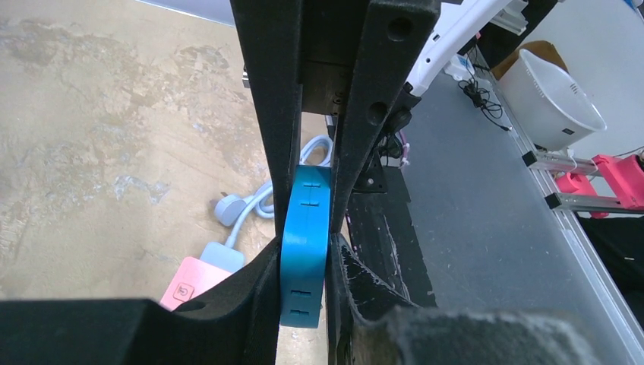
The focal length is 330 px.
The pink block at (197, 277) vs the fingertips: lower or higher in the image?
lower
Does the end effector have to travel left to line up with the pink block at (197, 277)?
yes
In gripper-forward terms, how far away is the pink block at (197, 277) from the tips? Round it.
around 4 cm
